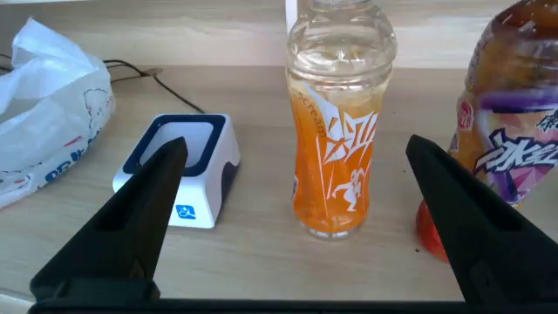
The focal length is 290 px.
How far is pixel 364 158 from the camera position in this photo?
19.7 centimetres

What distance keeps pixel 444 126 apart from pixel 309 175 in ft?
0.885

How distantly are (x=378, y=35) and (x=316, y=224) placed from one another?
0.528 feet

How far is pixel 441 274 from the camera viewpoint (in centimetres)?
23.3

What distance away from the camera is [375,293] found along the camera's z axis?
226 mm

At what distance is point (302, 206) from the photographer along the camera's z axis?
0.244 meters

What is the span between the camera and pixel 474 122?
172 mm

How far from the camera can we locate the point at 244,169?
35.0cm

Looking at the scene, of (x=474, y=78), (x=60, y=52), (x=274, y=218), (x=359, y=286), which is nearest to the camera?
(x=474, y=78)

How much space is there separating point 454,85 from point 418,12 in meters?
0.134

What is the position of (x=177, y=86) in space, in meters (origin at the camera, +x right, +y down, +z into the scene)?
(-0.197, -0.139, 0.549)

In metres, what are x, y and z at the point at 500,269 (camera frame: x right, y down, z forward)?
(0.055, 0.028, 0.071)

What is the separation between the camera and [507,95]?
15.1cm

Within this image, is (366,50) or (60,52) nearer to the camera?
(366,50)

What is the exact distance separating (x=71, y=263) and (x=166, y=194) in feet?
0.116

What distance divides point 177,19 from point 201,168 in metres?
0.449

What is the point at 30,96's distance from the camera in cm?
47.7

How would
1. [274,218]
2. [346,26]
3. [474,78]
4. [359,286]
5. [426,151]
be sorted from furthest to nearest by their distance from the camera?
[274,218], [359,286], [474,78], [346,26], [426,151]

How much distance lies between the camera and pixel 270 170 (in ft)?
1.131

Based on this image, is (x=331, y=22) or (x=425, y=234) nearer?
(x=331, y=22)

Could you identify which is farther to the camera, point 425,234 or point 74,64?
point 74,64

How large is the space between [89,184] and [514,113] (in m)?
0.416

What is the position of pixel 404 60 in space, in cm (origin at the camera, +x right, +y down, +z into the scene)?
(23.0, -18.0, 52.1)
